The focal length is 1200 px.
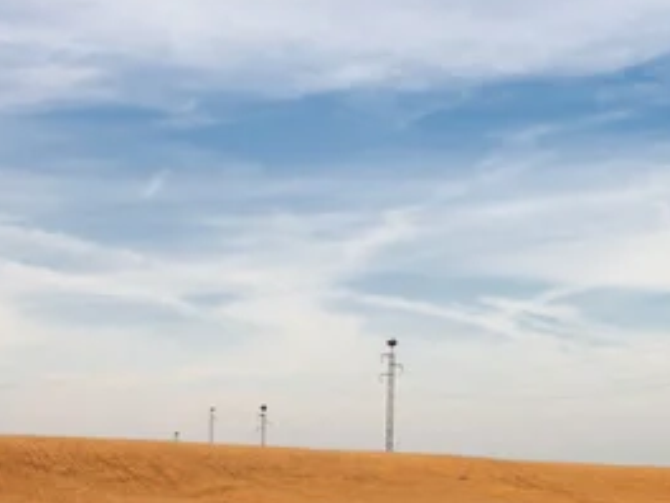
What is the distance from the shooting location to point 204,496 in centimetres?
7101

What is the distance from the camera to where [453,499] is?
74634 mm

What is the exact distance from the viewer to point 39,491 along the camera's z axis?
70.2 m

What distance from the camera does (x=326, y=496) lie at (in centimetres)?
7342
